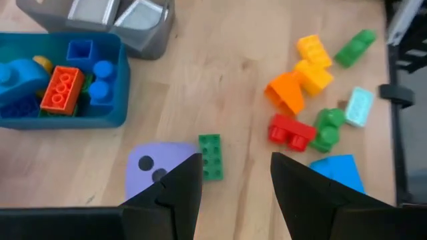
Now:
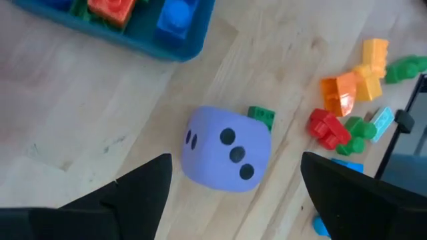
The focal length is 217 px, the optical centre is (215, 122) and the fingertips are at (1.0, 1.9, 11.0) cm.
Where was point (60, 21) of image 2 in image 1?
[31, 126]
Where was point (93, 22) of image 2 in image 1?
[53, 118]
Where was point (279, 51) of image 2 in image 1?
[212, 84]
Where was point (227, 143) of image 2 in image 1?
[146, 169]
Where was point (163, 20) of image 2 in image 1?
[93, 98]
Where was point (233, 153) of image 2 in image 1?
[155, 175]
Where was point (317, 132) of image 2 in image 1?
[276, 138]
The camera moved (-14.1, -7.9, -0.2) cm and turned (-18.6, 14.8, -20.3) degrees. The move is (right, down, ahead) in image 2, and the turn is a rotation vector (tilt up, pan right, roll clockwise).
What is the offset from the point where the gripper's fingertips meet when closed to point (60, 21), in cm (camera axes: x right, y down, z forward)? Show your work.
Same point in image 1: (31, 126)
Lens distortion: small
With the camera's turn undone = (31, 126) rotated by (18.6, -14.8, 20.3) degrees = (-100, -70)
Disparity in x = -100 - 60 = -160 px
Pixels from centre = -100 - 215 = -315 px
Depth = (focal length · move right - pixels from centre · move ahead) / disparity = (217 · (-14.1) - (-315) · (-0.2)) / (-160) = (-3059.7 - 63) / (-160) = -3122.7 / (-160) = 19.5 cm
Right of the camera ≈ -14.1 cm
Down from the camera ≈ -9.2 cm
Offset = (right, down, depth) - fingertips = (-14.1, -9.2, 19.5) - (1.0, 1.9, 11.0) = (-15.1, -11.1, 8.5) cm
Is that point where the fingertips would close? no
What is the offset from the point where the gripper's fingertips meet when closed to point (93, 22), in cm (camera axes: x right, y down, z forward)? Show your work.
Same point in image 1: (53, 118)
Lens distortion: small
With the camera's turn undone = (53, 118) rotated by (18.6, -14.8, 20.3) degrees = (-57, -65)
Disparity in x = -57 - 93 = -150 px
Pixels from centre = -57 - 215 = -272 px
Depth = (focal length · move right - pixels from centre · move ahead) / disparity = (217 · (-14.1) - (-272) · (-0.2)) / (-150) = (-3059.7 - 54.4) / (-150) = -3114.1 / (-150) = 20.8 cm
Right of the camera ≈ -11.9 cm
Down from the camera ≈ -9.7 cm
Offset = (right, down, depth) - fingertips = (-11.9, -9.7, 20.8) - (1.0, 1.9, 11.0) = (-12.9, -11.6, 9.8) cm
Is that point where the fingertips would close? no
